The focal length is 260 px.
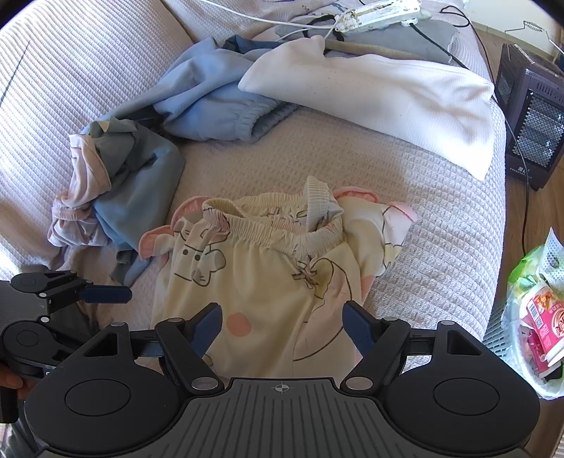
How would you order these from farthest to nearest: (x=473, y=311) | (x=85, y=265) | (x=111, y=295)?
(x=85, y=265) > (x=111, y=295) > (x=473, y=311)

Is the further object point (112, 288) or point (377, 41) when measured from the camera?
point (377, 41)

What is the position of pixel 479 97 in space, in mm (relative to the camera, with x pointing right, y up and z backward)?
(236, 176, -214)

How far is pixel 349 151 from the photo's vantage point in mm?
277

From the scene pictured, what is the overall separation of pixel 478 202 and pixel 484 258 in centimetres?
6.0

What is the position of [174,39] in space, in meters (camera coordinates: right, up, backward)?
(-0.241, 0.450, -0.413)

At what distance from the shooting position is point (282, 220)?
233 mm

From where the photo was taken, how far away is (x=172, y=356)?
2.66 inches

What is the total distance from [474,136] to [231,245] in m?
0.263

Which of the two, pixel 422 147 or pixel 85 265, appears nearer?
pixel 422 147

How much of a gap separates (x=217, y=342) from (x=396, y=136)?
0.275 meters

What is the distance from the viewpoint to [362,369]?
6.2 centimetres

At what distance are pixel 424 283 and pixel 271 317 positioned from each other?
0.131m

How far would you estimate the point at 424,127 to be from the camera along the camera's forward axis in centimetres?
21.8

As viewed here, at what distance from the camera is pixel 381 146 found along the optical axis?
0.872ft

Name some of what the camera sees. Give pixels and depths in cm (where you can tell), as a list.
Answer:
- dark heater (532, 116)
- power strip (381, 13)
- light blue garment (211, 102): 32.4 cm

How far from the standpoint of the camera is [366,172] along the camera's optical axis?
26.0 centimetres

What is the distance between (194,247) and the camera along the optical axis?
0.239 m
